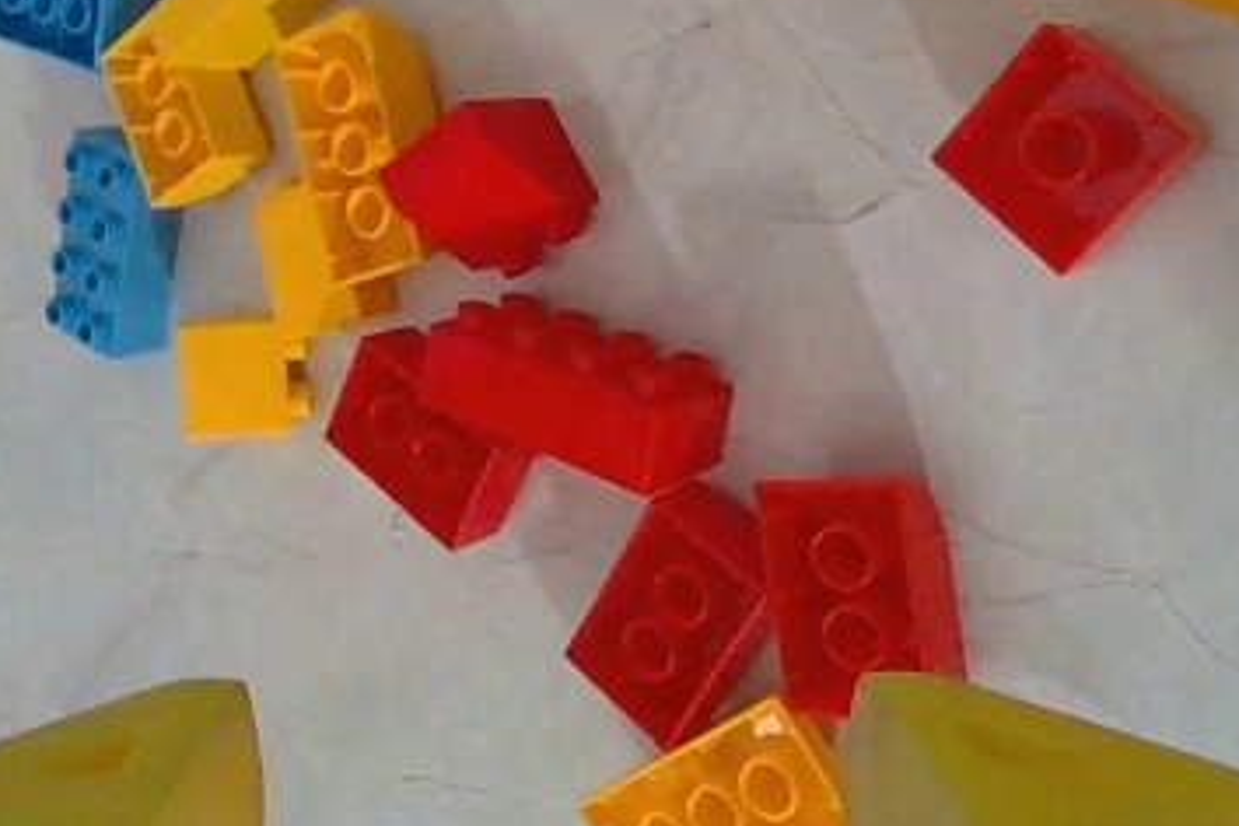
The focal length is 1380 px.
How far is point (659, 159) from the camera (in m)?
0.310
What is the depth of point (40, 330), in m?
0.461
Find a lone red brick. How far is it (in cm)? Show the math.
Position in the image: (1062, 138)
Opposite edges: (998, 222), (1132, 74)
Apparent size = √((1132 - 998)² + (222 - 74)²) = 200 px
Actual size ≈ 3.3 cm
Depth = focal length × actual size / apparent size = 1380 × 3.3 / 200 = 22.8 cm
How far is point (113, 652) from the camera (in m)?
0.453
